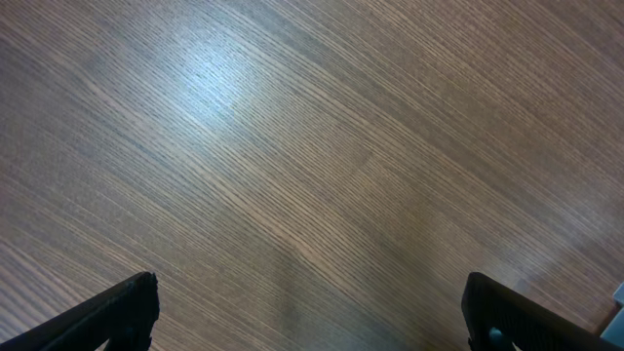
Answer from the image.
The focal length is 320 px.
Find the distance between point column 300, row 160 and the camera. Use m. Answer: ~0.24 meters.
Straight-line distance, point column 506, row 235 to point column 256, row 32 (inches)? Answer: ~10 inches.
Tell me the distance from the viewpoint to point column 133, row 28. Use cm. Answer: ~23 centimeters.
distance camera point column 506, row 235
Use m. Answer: ~0.26 meters.
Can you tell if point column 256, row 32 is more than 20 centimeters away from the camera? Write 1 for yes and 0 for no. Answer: 1
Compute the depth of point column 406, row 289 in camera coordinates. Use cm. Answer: ~25 centimeters.
